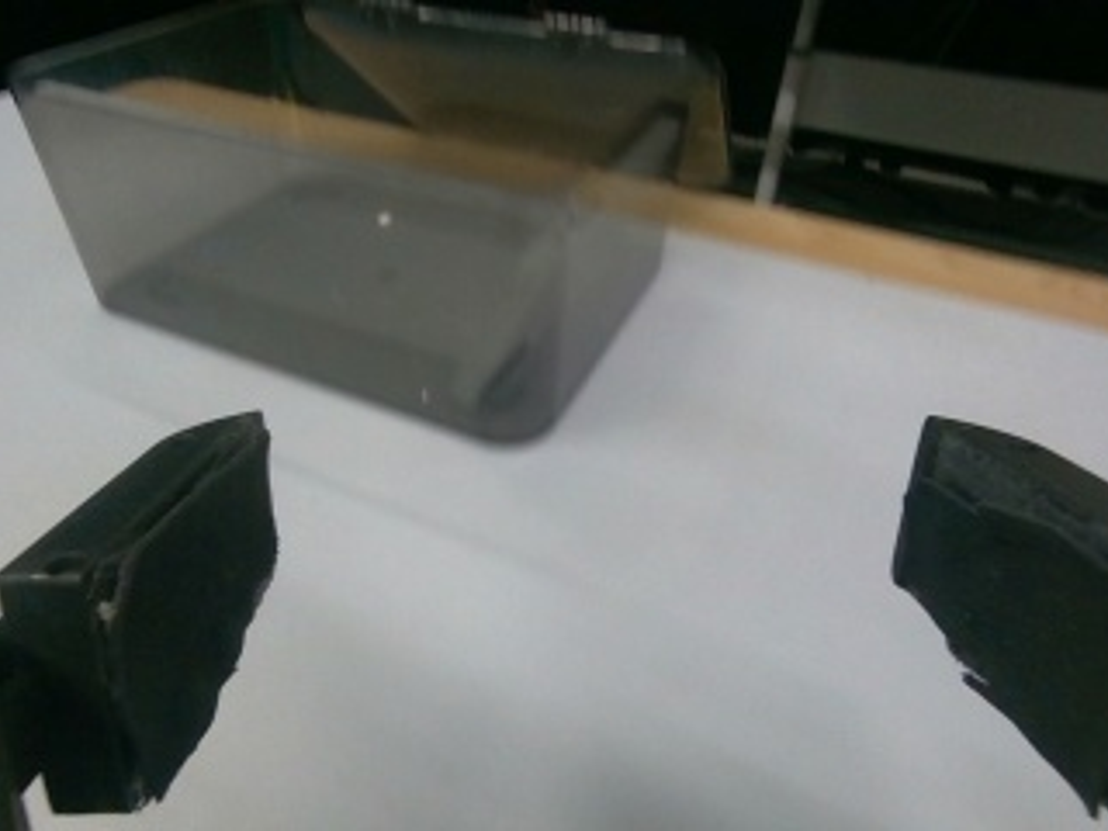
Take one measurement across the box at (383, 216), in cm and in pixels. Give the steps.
Real size ≈ 24.6 cm
Opposite edges: (58, 191), (658, 238)
Apparent size = √((658 − 58)² + (238 − 191)²) = 602 px
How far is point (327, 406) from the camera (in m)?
0.288
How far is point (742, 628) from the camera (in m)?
0.217
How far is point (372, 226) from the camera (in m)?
0.236
